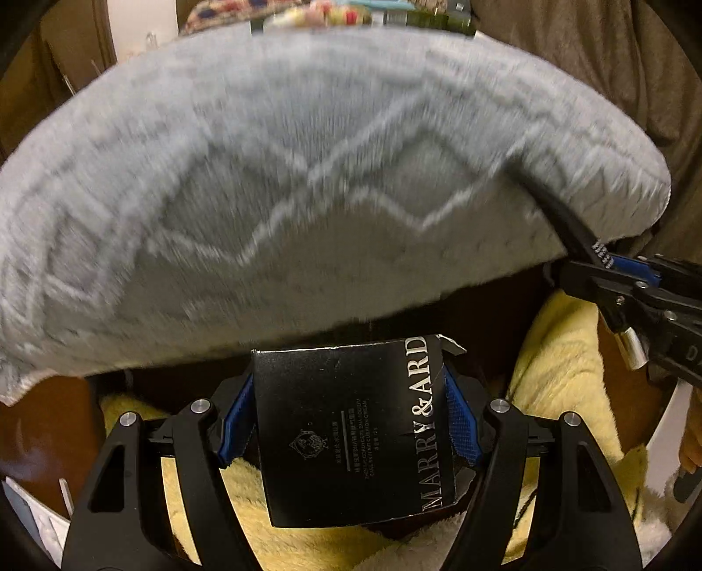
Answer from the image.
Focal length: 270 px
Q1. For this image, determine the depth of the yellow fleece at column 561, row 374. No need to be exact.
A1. I'd estimate 30 cm.

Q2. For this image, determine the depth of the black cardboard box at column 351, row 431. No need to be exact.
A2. I'd estimate 8 cm.

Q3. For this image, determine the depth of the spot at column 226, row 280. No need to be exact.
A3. I'd estimate 13 cm.

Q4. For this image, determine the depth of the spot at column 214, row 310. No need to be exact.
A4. I'd estimate 14 cm.

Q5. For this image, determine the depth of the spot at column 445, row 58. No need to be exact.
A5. I'd estimate 11 cm.

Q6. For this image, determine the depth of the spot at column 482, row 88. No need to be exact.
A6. I'd estimate 11 cm.

